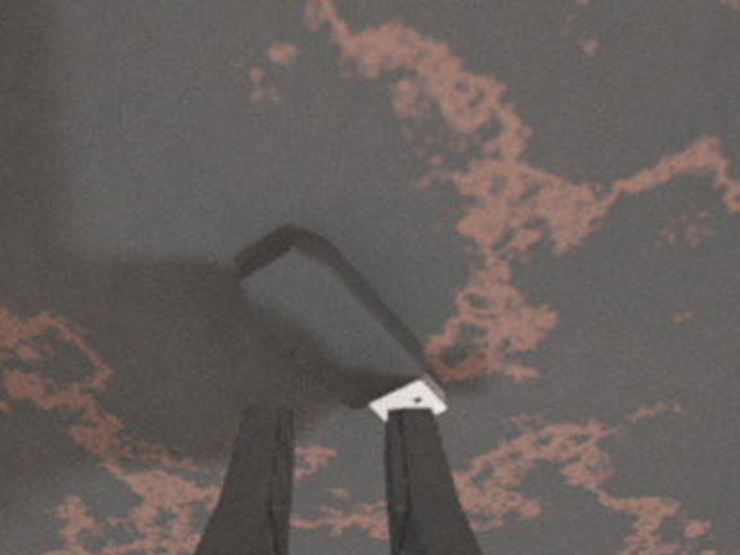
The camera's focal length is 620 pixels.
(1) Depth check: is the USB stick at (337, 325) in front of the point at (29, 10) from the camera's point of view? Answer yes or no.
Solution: No
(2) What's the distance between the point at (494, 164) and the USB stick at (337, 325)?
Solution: Roughly 3.8 centimeters
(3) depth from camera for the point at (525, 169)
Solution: Roughly 10.0 centimeters
